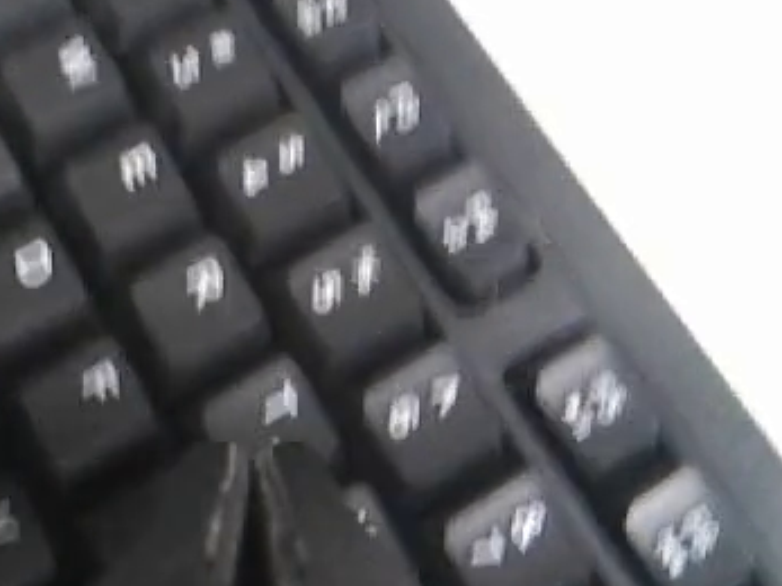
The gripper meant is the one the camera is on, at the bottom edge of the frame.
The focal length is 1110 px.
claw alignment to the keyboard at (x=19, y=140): Left: 3.2 cm and up: 3.6 cm
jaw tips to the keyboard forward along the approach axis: 5.3 cm
